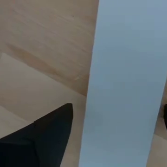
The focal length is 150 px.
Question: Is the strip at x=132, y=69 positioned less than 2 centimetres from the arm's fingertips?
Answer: nope

